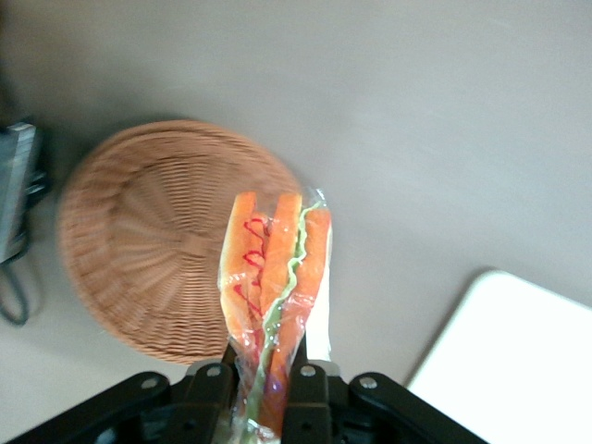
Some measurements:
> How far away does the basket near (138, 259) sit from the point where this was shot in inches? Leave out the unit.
17.8
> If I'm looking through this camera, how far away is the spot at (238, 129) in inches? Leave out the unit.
16.4
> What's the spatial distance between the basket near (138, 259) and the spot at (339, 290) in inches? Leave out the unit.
10.3
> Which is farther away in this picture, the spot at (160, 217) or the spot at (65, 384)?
spot at (65, 384)
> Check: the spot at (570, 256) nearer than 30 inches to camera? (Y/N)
Y.
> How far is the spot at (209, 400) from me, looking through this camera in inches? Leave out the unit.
3.9
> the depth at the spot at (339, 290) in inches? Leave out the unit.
18.8
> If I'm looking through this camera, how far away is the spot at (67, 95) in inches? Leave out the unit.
16.0
